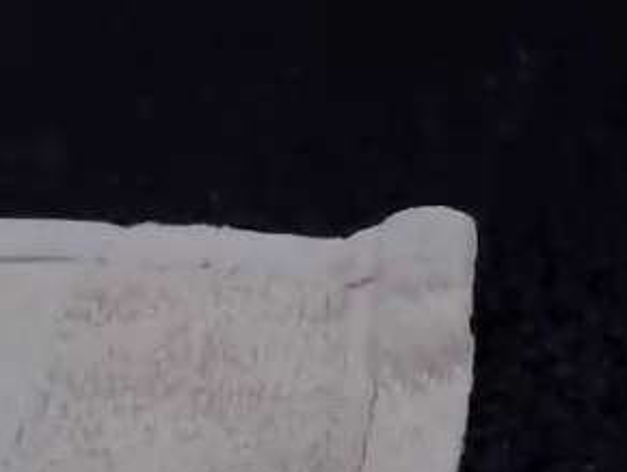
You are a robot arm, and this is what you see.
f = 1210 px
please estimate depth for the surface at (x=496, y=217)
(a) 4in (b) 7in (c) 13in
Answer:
b
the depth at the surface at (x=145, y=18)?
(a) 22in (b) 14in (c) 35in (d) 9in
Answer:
d
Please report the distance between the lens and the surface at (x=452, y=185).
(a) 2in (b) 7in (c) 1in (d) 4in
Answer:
b
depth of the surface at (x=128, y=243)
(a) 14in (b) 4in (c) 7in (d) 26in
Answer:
c
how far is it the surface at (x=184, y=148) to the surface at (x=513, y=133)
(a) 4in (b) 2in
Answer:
b
